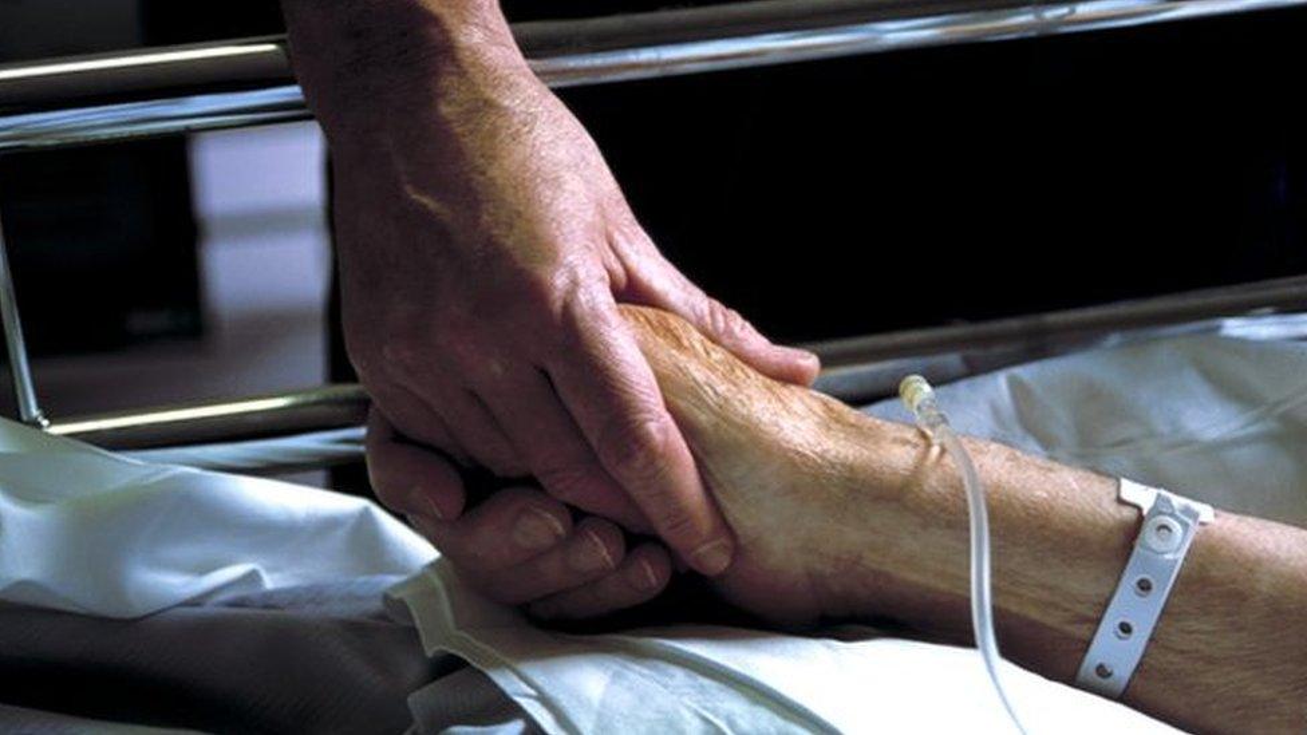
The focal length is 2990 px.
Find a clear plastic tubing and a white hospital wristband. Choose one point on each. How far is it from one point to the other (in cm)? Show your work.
Clear plastic tubing: at (979, 525), depth: about 86.5 cm
White hospital wristband: at (1140, 585), depth: about 88.5 cm
Offset across the image: about 5.3 cm
Depth offset = 88.5 - 86.5 = 2.0 cm
Total distance = sqrt(offset across the image^2 + depth offset^2) = sqrt(5.3^2 + 2.0^2) = 5.7 cm
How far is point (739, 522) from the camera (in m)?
0.88
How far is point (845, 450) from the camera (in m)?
0.90
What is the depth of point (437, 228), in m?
0.89
